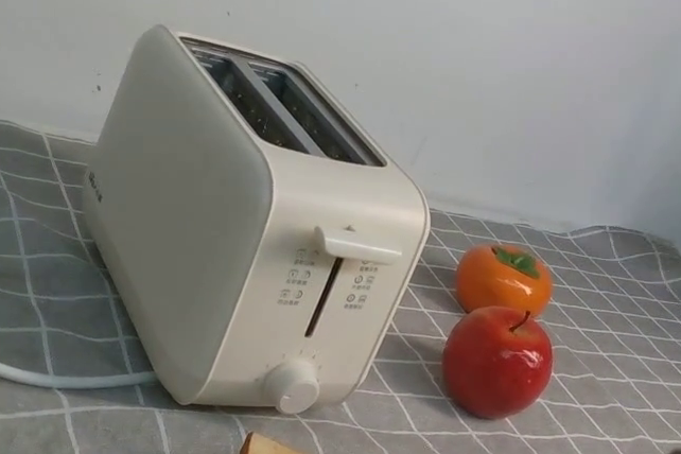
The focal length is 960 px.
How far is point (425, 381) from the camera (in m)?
0.67
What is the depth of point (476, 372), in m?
0.64
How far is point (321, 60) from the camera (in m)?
0.85
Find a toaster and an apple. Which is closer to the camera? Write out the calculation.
Toaster: pixel (255, 211), depth ≈ 46.8 cm
Apple: pixel (500, 351), depth ≈ 63.5 cm
Depths: 46.8 < 63.5
Closer: toaster
